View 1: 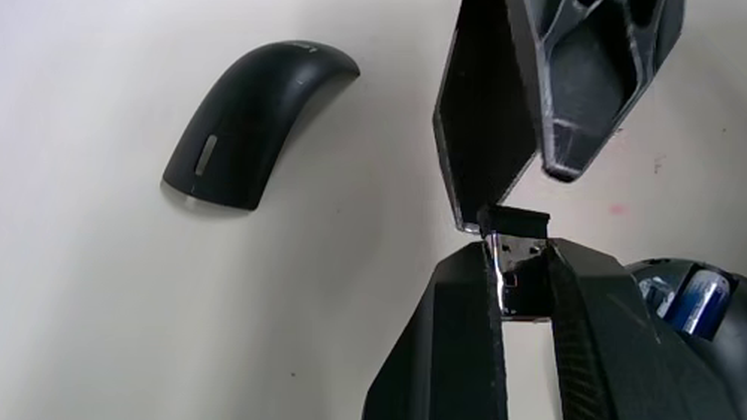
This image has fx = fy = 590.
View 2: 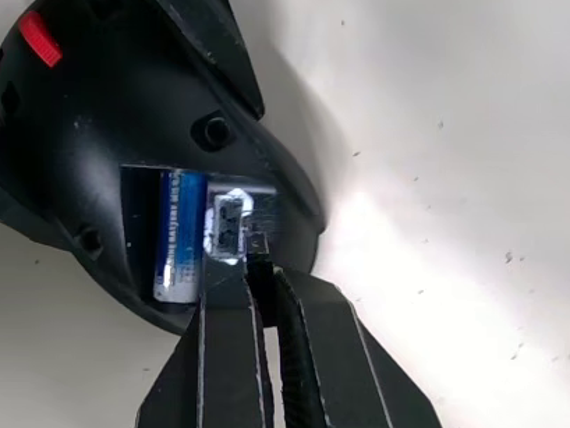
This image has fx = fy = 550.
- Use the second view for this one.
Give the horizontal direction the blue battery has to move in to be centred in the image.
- Right.
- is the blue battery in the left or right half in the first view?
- Right.
